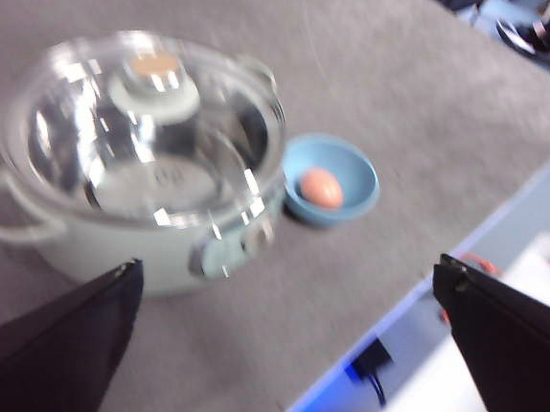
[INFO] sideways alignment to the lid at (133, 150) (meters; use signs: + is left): 0.159
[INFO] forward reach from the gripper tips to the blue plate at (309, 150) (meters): 0.409
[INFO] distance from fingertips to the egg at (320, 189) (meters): 0.372
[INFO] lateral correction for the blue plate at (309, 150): right
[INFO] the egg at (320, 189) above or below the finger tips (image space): above
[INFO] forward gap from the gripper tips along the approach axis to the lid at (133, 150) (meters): 0.310
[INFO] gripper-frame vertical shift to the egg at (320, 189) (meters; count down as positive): 0.112
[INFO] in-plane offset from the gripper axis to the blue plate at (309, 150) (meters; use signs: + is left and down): -0.024, 0.082
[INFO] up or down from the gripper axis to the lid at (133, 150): down
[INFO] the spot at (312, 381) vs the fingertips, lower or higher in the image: lower
